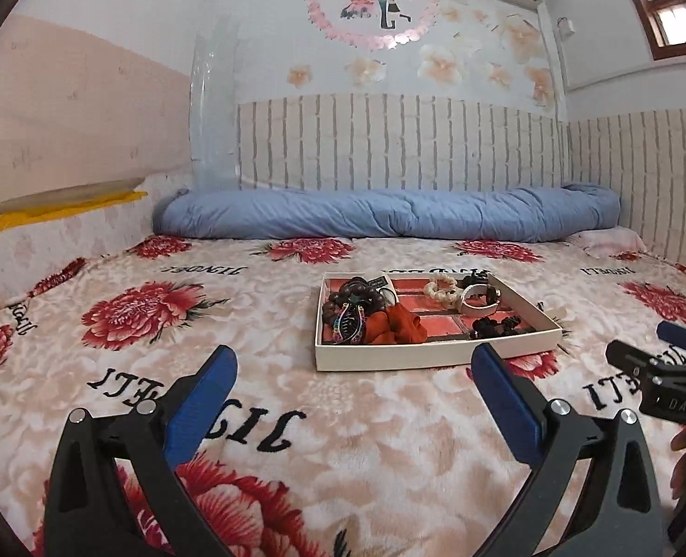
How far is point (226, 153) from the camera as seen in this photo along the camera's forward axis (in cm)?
127.8

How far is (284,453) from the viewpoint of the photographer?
203mm

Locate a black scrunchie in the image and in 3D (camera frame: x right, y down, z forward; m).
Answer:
(496,327), at (0.219, 0.072, 0.363)

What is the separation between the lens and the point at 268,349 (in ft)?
1.153

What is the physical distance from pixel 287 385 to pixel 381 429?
11.2 cm

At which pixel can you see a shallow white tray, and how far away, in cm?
[427, 355], 30.3 cm

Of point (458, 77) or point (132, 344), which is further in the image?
point (458, 77)

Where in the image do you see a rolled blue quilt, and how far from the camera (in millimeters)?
(390,216), 934 millimeters

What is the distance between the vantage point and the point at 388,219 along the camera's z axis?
0.937 metres

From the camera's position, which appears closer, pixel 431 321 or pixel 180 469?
pixel 180 469

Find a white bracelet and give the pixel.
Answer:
[480, 297]

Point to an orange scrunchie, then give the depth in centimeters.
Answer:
[401, 327], 31.7 centimeters

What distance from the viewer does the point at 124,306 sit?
0.443m

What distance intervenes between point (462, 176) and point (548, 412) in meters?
1.432

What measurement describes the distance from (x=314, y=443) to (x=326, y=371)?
0.338 ft

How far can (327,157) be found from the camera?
1286mm

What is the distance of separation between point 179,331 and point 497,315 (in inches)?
19.78

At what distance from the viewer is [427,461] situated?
193 mm

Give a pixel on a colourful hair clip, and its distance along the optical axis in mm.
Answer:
(348, 327), 353 mm

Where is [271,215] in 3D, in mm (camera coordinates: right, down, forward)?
(-249, -217, 953)

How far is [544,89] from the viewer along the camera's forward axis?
104.2 cm

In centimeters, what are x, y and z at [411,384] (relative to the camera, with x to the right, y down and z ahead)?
(7.3, 11.5, 29.0)

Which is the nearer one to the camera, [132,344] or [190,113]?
[132,344]
